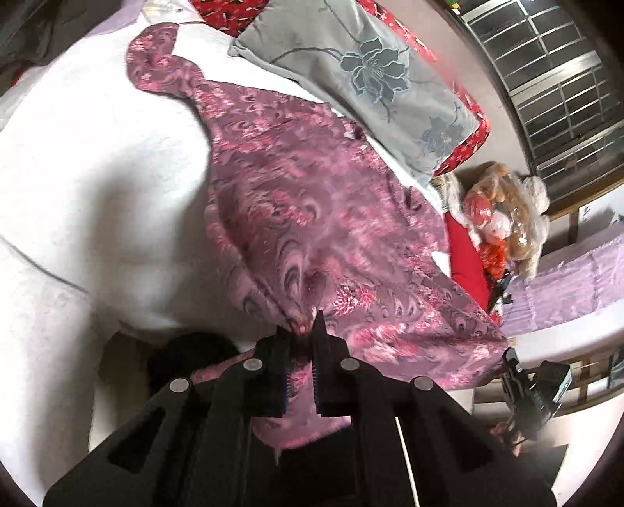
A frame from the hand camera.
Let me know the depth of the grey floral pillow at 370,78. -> 423 mm.
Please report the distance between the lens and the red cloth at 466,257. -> 816 mm.
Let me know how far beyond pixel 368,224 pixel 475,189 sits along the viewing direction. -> 499 mm.
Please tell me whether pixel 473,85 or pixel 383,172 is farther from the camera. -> Pixel 473,85.
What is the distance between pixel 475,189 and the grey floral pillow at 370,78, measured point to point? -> 784 mm.
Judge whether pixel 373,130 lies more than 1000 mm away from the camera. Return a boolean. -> False
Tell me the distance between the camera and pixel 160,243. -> 222 mm.
